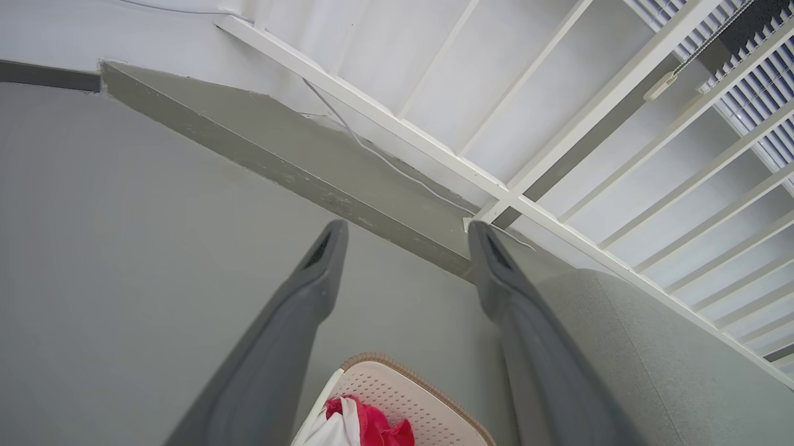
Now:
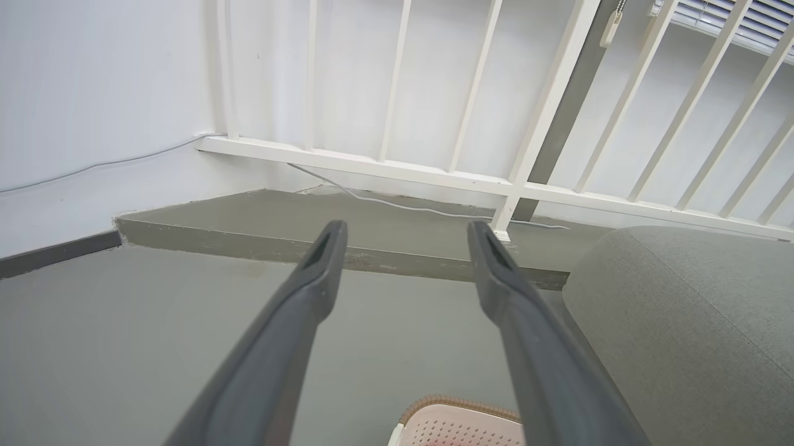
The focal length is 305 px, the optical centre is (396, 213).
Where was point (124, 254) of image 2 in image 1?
[99, 104]
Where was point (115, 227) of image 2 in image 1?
[99, 70]
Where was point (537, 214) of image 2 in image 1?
[513, 226]
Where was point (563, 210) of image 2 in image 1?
[537, 233]
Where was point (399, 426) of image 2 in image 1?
[340, 371]
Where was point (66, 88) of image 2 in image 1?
out of view
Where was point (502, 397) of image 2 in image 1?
[428, 375]
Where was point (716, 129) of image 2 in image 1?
[697, 217]
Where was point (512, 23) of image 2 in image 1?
[578, 39]
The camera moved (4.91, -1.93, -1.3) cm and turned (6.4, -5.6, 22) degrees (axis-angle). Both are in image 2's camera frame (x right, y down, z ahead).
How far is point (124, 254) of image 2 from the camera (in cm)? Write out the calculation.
In image 1: (99, 104)
Lens distortion: too large to triangulate
Estimated depth ≈ 70.8 cm
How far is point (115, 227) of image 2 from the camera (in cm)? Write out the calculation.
In image 1: (99, 70)
Lens distortion: too large to triangulate
Estimated depth ≈ 70.8 cm
